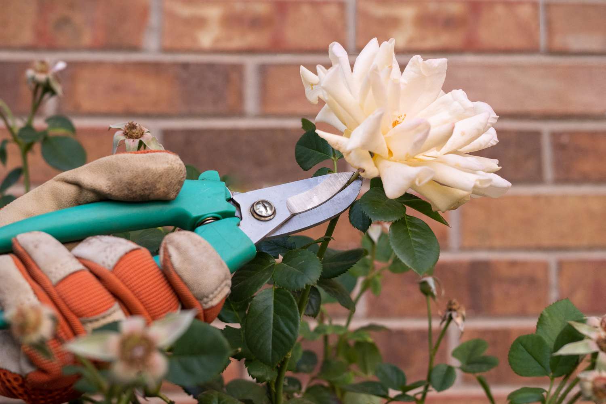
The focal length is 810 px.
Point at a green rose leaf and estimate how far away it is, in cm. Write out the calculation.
Location: (271, 325)
Edges: (266, 363), (276, 289)
Size in pixels = sqrt((276 - 266)^2 + (363 - 289)^2) = 75 px
True size ≈ 3.9 cm
Distance = focal length * true size / size in pixels = 810 * 3.9 / 75 = 42.1 cm
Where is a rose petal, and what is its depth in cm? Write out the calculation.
Location: (421, 83)
Edges: (406, 114), (434, 59)
Size in pixels = sqrt((434 - 406)^2 + (114 - 59)^2) = 62 px
True size ≈ 3.4 cm
Distance = focal length * true size / size in pixels = 810 * 3.4 / 62 = 44.4 cm
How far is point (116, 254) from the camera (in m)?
0.382
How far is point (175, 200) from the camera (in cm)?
43.9
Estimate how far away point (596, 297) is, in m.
0.819
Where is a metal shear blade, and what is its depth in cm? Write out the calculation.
Location: (294, 205)
Edges: (240, 223), (361, 185)
Size in pixels = sqrt((361 - 240)^2 + (223 - 185)^2) = 127 px
True size ≈ 7.2 cm
Distance = focal length * true size / size in pixels = 810 * 7.2 / 127 = 45.9 cm
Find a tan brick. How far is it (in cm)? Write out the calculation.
Location: (468, 289)
Edges: (367, 300), (548, 282)
Size in pixels = sqrt((548 - 367)^2 + (300 - 282)^2) = 182 px
True size ≈ 18.3 cm
Distance = focal length * true size / size in pixels = 810 * 18.3 / 182 = 81.4 cm
